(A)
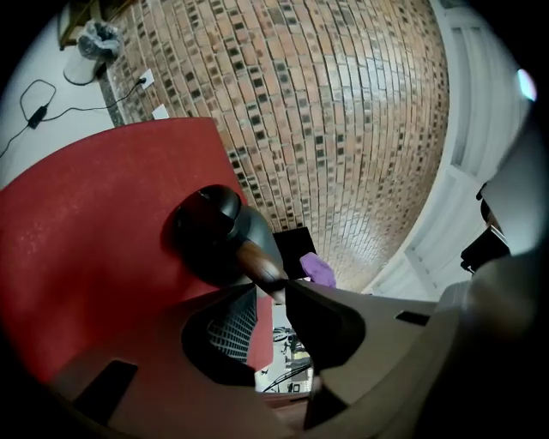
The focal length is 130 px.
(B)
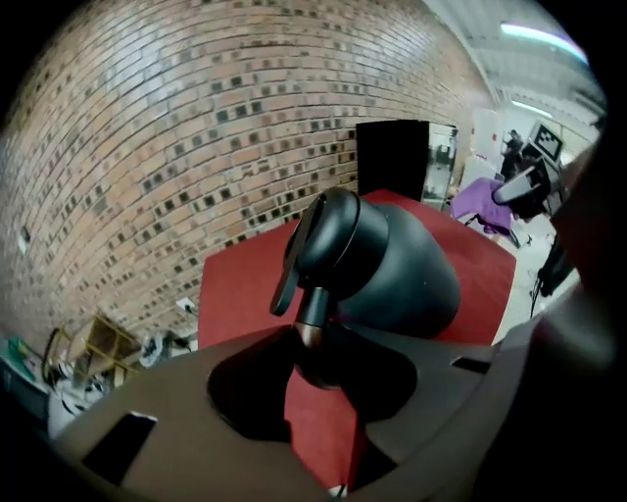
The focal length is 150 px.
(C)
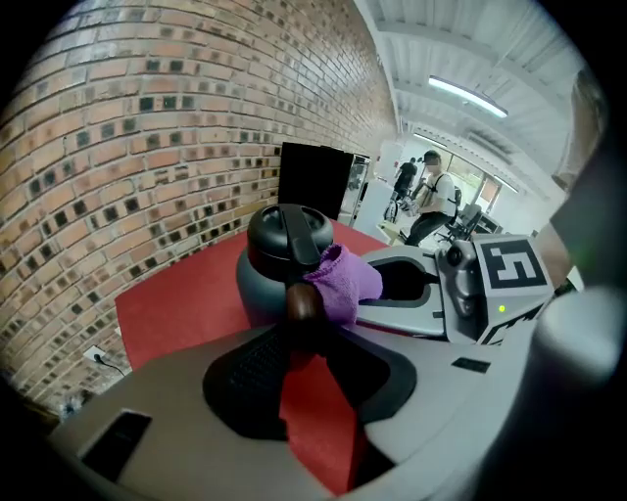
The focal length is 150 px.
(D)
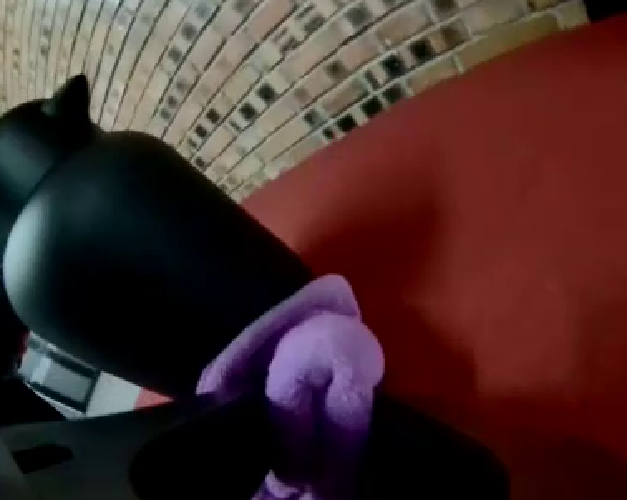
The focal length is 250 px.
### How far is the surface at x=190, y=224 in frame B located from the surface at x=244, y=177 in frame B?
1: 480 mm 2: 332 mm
2

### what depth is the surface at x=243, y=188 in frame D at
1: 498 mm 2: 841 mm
2

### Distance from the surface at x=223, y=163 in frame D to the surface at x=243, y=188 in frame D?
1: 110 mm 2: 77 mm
1

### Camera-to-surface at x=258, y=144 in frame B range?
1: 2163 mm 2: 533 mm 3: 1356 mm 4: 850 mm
2

